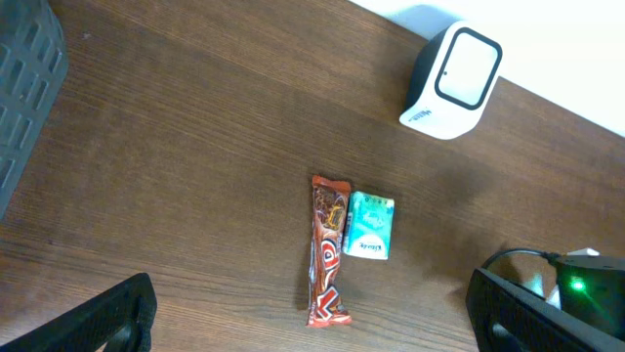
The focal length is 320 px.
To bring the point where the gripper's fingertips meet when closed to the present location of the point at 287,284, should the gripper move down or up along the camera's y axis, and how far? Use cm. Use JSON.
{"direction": "down", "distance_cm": 9.3}

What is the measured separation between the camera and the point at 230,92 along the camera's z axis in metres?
0.378

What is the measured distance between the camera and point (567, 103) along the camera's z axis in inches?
20.81

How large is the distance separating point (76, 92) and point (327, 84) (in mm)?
283

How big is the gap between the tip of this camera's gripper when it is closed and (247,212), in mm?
286

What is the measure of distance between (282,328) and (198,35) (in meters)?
0.358

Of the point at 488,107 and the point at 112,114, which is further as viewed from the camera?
the point at 488,107

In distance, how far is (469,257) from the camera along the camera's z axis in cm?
45.7

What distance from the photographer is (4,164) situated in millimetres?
259

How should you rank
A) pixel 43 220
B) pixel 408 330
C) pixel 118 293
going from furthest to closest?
pixel 408 330, pixel 43 220, pixel 118 293

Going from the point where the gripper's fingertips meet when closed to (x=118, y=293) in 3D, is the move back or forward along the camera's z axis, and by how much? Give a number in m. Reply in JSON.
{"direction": "back", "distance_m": 0.017}

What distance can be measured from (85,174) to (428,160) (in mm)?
420

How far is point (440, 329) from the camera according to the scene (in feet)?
1.414

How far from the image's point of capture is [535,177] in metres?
0.510

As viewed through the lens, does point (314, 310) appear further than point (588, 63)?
No

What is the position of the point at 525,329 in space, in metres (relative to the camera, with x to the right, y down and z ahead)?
(0.048, 0.034, 0.071)

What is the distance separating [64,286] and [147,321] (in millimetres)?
302

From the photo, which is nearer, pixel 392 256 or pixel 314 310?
pixel 314 310

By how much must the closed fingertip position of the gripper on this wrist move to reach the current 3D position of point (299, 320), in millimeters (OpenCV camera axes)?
(-16, 136, 280)

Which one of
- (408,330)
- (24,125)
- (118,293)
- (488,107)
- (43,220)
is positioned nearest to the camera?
(118,293)

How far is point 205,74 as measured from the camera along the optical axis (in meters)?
0.372

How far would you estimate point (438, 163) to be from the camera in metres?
0.457

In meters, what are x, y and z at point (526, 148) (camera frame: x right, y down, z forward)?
(0.346, -0.047, 0.511)

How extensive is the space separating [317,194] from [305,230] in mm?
47

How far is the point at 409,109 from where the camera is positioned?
41.4 cm

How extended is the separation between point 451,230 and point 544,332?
1.369 ft

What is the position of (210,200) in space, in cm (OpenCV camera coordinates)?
(-11.7, 2.7, 35.9)
